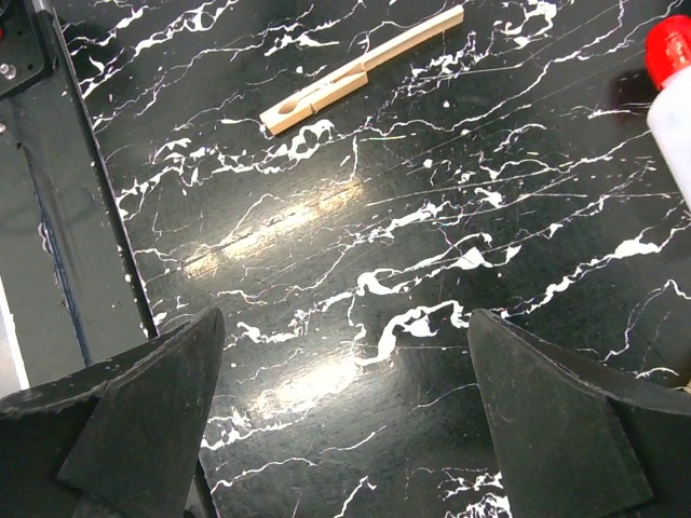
Robot, how far forward along the approach axis is the red cap seen at <667, 45> from your fingertips?
194mm.
How big is the gap between the gripper tips and the wooden stick seen at <349, 78>?
244mm.
Test item: indicate whether the red cap seen at <667, 45> is located left or right of the gripper.
Right.
